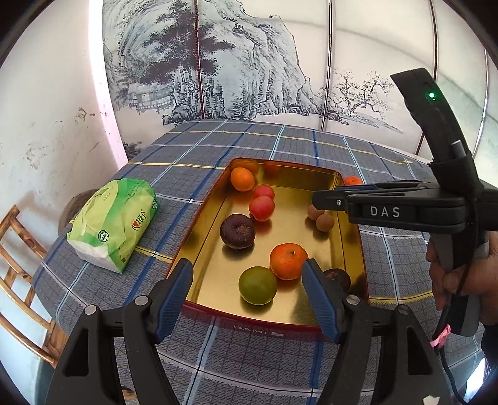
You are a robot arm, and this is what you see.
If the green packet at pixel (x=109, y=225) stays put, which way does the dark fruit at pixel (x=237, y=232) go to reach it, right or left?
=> Left.
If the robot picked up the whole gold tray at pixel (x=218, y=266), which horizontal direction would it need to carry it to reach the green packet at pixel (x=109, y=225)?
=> Left.
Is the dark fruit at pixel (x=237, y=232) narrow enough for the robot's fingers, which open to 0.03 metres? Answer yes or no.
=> No.
